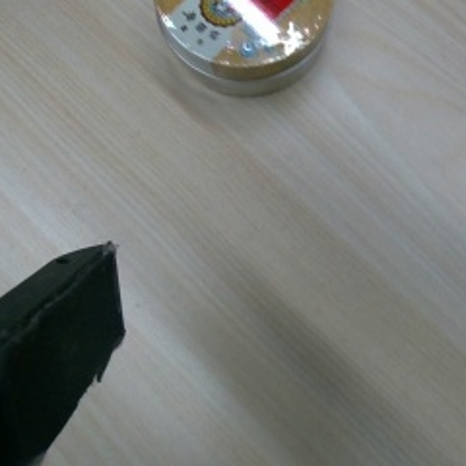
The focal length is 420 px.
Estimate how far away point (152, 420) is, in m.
0.156
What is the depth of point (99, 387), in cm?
15.6
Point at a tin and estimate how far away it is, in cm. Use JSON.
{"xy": [243, 35], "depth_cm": 15.6}
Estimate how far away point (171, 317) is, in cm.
16.1
